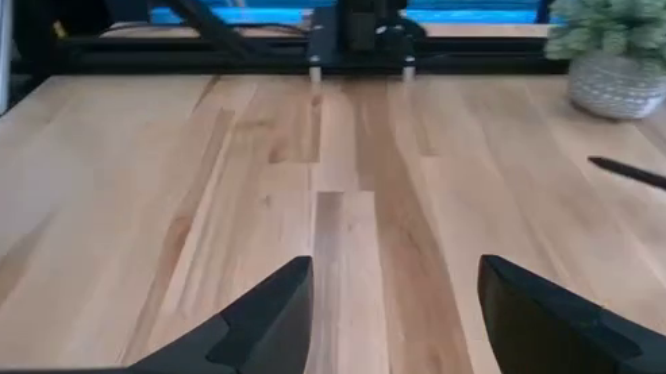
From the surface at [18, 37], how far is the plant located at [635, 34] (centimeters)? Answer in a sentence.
It's about 60.4 cm.

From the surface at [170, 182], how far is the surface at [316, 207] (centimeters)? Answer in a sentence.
It's about 12.1 cm.

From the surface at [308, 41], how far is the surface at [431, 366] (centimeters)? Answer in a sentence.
It's about 41.2 cm.

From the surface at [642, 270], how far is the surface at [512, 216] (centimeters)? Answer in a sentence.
It's about 8.8 cm.

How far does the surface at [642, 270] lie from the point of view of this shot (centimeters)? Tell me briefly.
Close to 26.7 cm.

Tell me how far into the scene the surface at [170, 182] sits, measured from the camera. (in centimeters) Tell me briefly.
About 35.5 cm from the camera.

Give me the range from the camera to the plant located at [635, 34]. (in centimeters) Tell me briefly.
35.2 cm.

